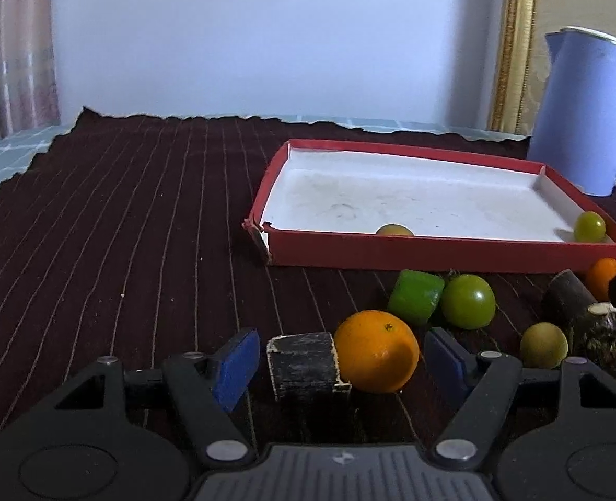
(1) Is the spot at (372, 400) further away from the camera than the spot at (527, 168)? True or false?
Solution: false
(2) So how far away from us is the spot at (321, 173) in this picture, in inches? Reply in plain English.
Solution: The camera sees the spot at (321, 173) at a depth of 16.3 inches.
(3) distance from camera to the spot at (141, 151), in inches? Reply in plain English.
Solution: Relative to the camera, the spot at (141, 151) sits at a depth of 19.0 inches.
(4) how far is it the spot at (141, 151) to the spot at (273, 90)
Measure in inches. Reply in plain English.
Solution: The estimated distance from the spot at (273, 90) to the spot at (141, 151) is 20.4 inches.
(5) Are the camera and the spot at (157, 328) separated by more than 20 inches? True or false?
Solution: false
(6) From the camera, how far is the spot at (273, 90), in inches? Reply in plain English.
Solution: The estimated depth of the spot at (273, 90) from the camera is 35.7 inches.
